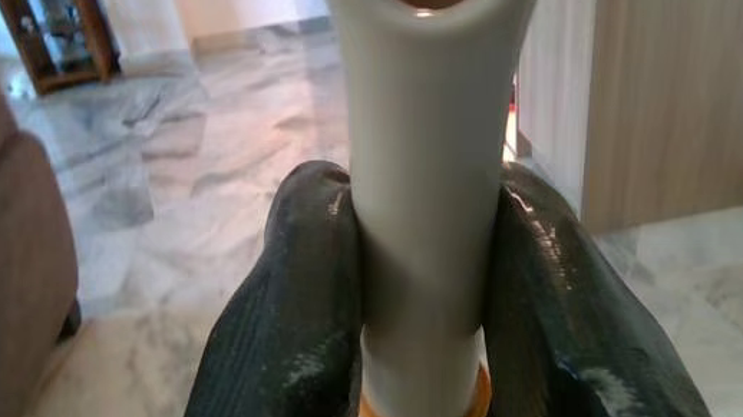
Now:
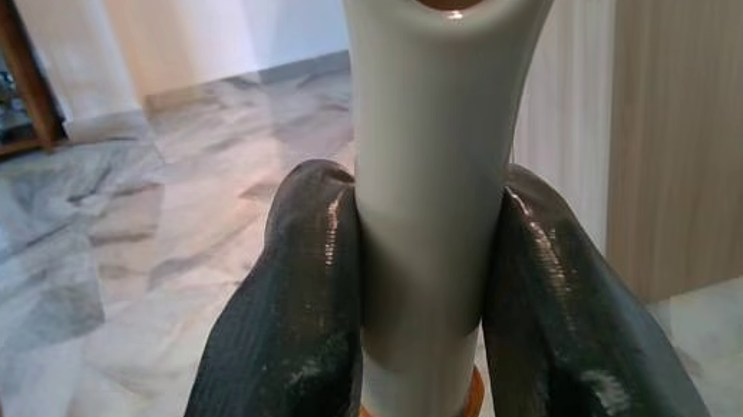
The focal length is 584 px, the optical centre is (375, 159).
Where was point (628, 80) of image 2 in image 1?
[609, 24]
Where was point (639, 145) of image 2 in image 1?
[616, 82]
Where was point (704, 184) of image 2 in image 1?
[675, 123]
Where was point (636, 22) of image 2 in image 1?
out of view
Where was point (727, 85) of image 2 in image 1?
[698, 34]
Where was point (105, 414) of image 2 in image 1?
[154, 284]
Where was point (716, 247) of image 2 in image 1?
[685, 182]
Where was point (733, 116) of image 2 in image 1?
[703, 64]
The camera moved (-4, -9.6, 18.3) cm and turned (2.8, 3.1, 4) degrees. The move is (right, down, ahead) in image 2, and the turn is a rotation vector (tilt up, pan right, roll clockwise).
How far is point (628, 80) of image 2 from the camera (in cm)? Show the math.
Match in image 1: (609, 24)
Lens distortion: small
With the camera's turn undone = (609, 24) rotated by (-2.8, -3.1, -4) degrees = (562, 42)
Disparity in x = 562 - 628 = -66 px
Pixels from centre = 562 - 375 = 187 px
Depth = (focal length * move right - pixels from centre * move ahead) / disparity = (584 * (-4) - 187 * 18.3) / (-66) = (-2336 - 3422.1) / (-66) = -5758.1 / (-66) = 87.2 cm
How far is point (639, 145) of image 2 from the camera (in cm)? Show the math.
Match in image 1: (616, 82)
Lens distortion: small
With the camera's turn undone = (616, 82) rotated by (-2.8, -3.1, -4) degrees = (574, 97)
Disparity in x = 574 - 639 = -65 px
Pixels from centre = 574 - 375 = 199 px
Depth = (focal length * move right - pixels from centre * move ahead) / disparity = (584 * (-4) - 199 * 18.3) / (-65) = (-2336 - 3641.7) / (-65) = -5977.7 / (-65) = 92.0 cm
